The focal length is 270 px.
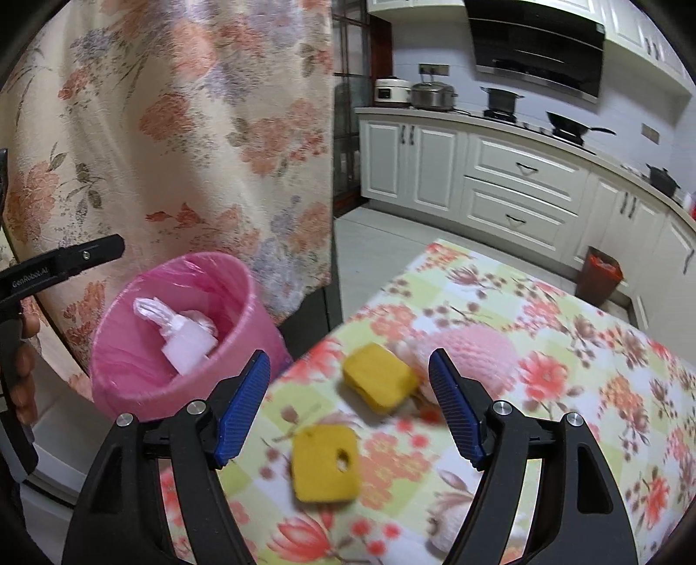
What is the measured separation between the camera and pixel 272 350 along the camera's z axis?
0.282 meters

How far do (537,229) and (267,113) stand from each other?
1.516m

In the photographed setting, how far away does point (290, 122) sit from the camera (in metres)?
0.426

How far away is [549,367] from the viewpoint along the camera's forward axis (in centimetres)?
24.9

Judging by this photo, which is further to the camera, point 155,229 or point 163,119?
point 155,229

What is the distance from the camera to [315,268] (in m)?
0.646

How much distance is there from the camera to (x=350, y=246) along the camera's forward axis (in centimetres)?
162.6

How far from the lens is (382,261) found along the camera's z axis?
1485 millimetres

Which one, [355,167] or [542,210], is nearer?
[542,210]

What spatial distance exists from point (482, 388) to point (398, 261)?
1.421m

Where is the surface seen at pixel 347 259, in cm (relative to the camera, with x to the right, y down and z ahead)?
(-1.4, -15.7, 152.6)

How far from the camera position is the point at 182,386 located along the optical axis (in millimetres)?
180

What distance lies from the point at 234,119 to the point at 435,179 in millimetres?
1459

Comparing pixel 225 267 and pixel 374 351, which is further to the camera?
pixel 225 267

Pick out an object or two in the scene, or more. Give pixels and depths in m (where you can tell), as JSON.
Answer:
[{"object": "white bag", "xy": [174, 326], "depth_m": 0.327}, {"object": "pink foam net", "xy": [476, 348]}, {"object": "bin", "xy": [131, 374], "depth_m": 0.265}, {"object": "floral tablecloth", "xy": [587, 391]}]

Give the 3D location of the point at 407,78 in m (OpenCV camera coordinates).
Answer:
(0.469, -1.685, 1.648)

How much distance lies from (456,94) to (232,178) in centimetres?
182.0

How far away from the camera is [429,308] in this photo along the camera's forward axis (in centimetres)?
34.1
